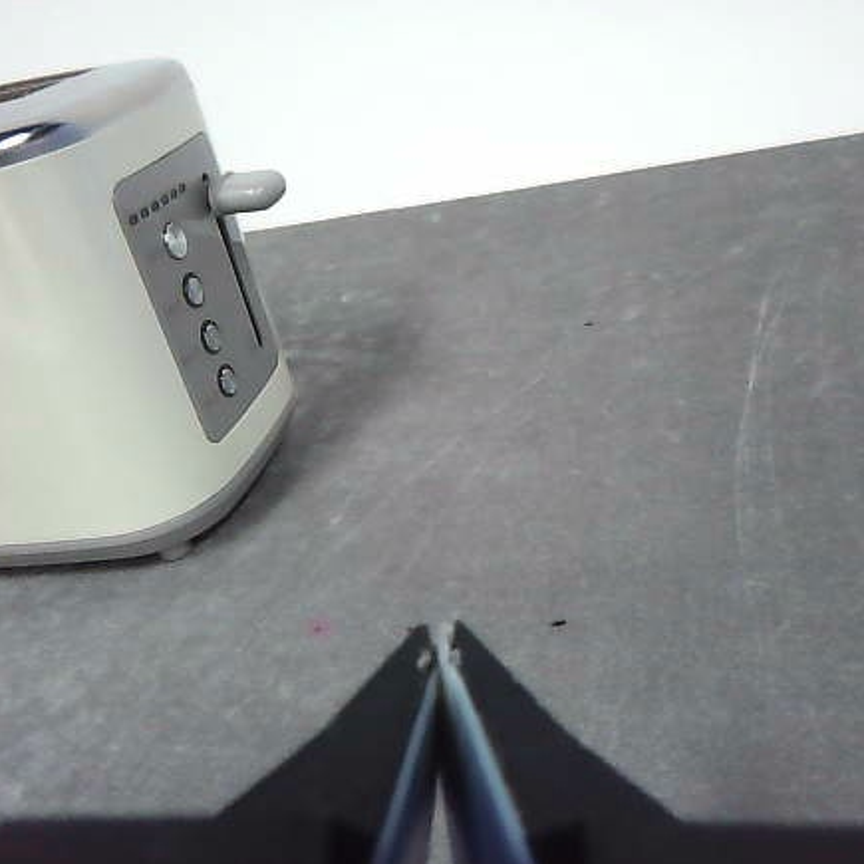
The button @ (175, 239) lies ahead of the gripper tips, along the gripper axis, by 26.3 cm.
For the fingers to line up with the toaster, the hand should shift 14.9 cm left.
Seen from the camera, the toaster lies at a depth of 33.3 cm.
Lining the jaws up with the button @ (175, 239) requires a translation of 10.6 cm left and 3.0 cm up.
